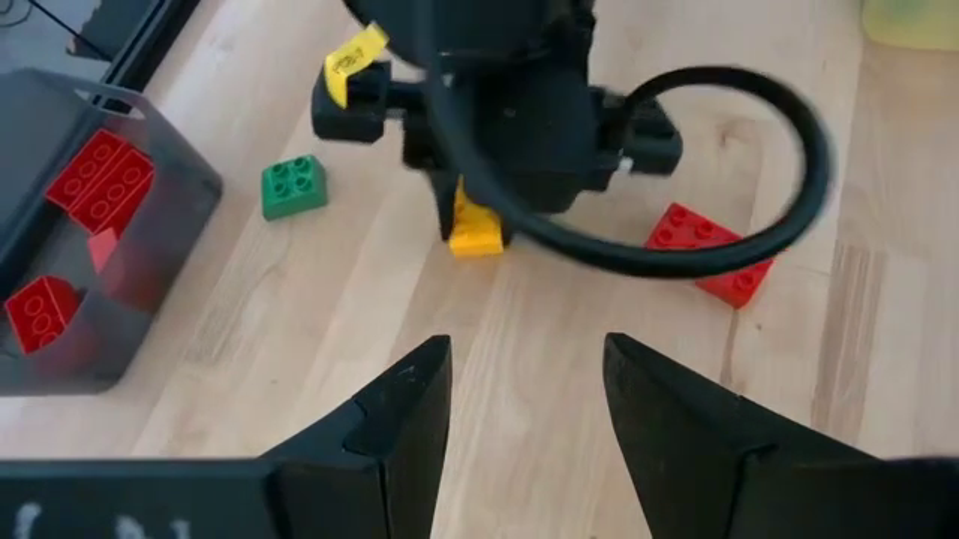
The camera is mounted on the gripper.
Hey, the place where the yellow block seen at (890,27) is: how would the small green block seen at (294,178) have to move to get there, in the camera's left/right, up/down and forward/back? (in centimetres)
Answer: 39.1 cm right, 9.4 cm up, 1.9 cm back
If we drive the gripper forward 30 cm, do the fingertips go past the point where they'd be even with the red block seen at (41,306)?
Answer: Yes
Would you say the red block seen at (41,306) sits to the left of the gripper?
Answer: Yes
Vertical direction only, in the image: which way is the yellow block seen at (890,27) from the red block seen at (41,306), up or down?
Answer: Up
